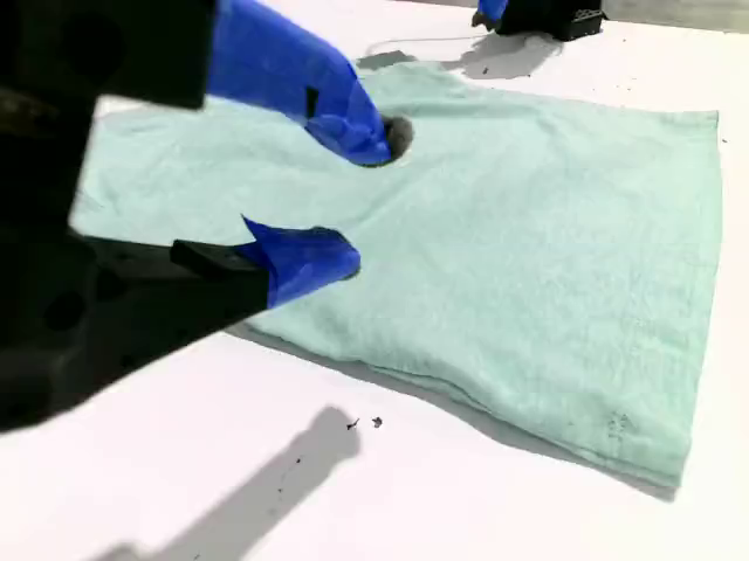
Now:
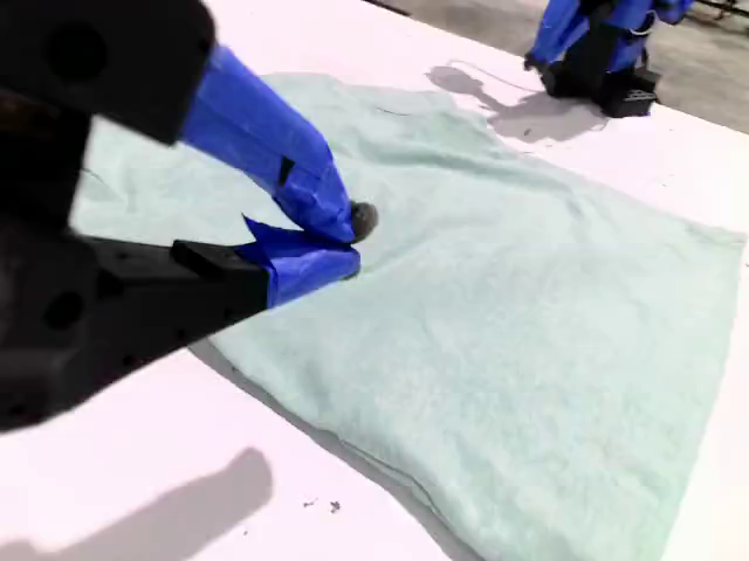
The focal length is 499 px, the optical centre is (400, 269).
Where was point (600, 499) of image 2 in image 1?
[625, 361]
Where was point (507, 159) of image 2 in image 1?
[471, 97]
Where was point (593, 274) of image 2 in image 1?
[578, 179]
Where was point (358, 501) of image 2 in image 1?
[398, 412]
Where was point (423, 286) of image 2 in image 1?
[415, 223]
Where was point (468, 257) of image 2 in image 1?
[452, 189]
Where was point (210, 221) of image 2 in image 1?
[199, 208]
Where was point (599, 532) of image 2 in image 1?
[630, 387]
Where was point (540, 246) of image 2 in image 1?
[519, 165]
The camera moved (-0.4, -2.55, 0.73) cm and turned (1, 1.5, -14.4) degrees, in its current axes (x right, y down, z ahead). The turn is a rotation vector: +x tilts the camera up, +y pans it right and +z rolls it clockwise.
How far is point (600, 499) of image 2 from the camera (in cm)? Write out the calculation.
Same point in image 1: (625, 361)
Lens distortion: too large to triangulate
Estimated depth: about 15.5 cm
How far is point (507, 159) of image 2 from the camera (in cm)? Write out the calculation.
Same point in image 1: (471, 97)
Lens distortion: too large to triangulate
Estimated depth: about 32.9 cm
